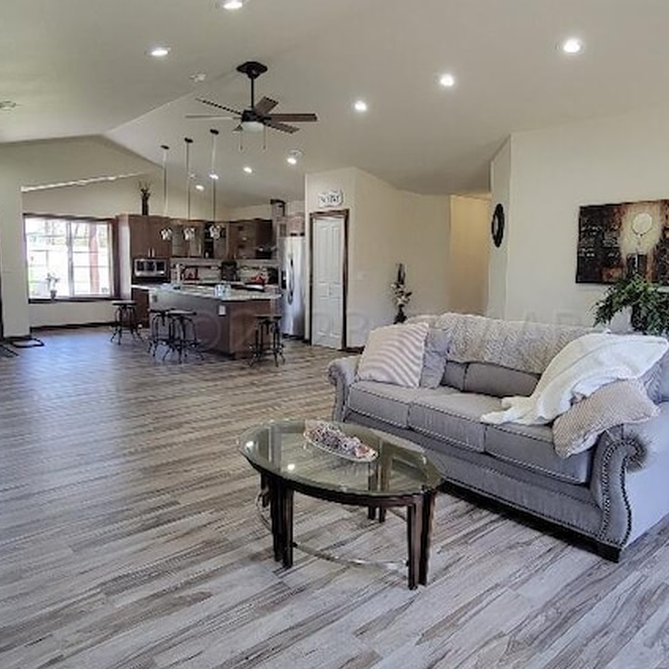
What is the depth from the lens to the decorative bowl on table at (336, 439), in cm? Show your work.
Edge pixels: (304, 427), (376, 457)
Actual size parallel to the image plane ≈ 37.7 cm
Size in pixels = √((376 - 304)² + (457 - 427)²) = 78 px
Focal length ≈ 560 px
Depth = focal length · actual size / size in pixels = 560 · 37.7 / 78 = 270.7 cm
